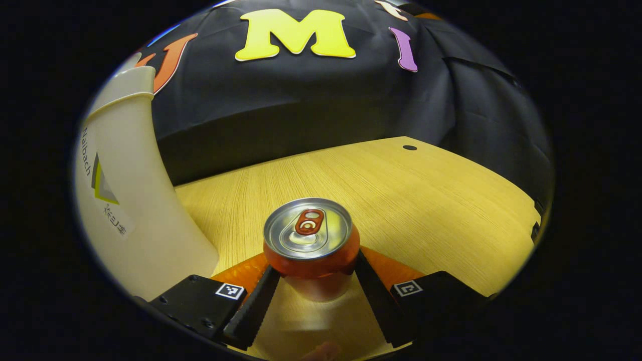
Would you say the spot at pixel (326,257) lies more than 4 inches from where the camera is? no
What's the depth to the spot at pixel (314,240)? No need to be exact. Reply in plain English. The camera sees the spot at pixel (314,240) at a depth of 3 inches.
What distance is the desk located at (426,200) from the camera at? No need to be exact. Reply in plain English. The desk located at (426,200) sits 9 inches from the camera.
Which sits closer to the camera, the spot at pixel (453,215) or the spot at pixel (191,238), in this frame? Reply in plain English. Of the two, the spot at pixel (453,215) and the spot at pixel (191,238), the one nearest the camera is the spot at pixel (191,238).
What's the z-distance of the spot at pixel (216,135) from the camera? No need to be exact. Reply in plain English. By my estimate, the spot at pixel (216,135) is 13 inches from the camera.
